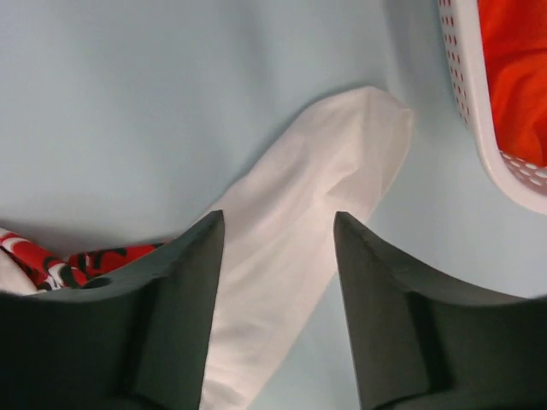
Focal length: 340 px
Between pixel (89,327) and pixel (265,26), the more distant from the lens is pixel (265,26).
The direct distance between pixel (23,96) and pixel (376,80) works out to 30.2 centimeters.
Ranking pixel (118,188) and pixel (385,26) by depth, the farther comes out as pixel (118,188).
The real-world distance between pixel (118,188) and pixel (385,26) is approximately 26.9 centimeters.
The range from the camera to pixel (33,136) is 30.1 centimeters.
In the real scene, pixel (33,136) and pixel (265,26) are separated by 22.7 centimeters, point to point.
